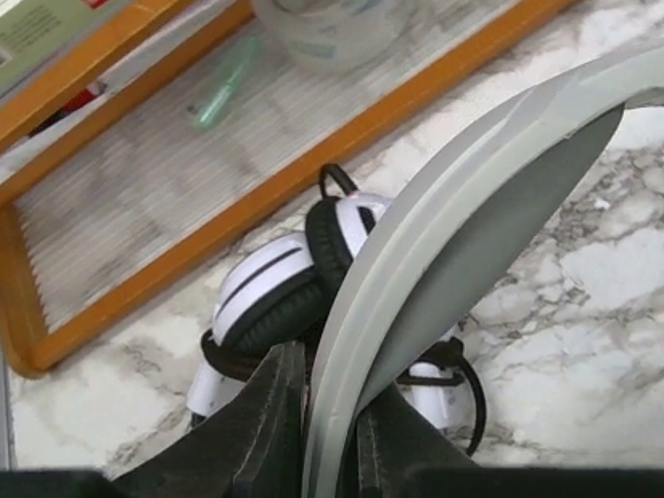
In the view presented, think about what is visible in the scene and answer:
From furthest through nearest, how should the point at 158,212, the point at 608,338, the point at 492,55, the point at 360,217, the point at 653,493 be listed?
the point at 158,212 > the point at 492,55 > the point at 608,338 > the point at 360,217 > the point at 653,493

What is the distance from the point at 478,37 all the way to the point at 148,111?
0.286m

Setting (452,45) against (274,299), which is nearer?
(274,299)

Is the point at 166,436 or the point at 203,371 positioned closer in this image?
the point at 203,371

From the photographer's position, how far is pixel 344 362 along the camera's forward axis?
0.330 feet

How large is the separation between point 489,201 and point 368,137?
1.106 ft

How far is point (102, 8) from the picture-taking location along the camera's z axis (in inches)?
14.05

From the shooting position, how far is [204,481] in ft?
0.233

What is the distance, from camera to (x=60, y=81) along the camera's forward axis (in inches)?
13.99

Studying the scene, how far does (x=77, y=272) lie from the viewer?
52.1cm

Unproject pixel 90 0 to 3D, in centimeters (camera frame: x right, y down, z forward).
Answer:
(-13.0, -13.4, 35.2)

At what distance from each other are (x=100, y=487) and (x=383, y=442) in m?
0.056

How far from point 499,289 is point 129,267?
0.943 feet

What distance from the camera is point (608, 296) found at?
1.141ft

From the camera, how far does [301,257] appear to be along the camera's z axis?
326 millimetres

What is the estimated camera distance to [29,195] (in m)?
0.576

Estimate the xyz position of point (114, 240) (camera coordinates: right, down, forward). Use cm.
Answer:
(-17.5, -0.7, 51.8)

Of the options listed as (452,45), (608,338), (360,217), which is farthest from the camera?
(452,45)

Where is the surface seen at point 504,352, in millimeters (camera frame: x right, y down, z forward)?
(100, 60, 361)

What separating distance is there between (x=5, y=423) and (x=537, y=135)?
54.6cm

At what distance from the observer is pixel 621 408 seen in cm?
32.5

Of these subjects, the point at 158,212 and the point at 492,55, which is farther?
the point at 158,212

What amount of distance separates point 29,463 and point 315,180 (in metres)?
0.304
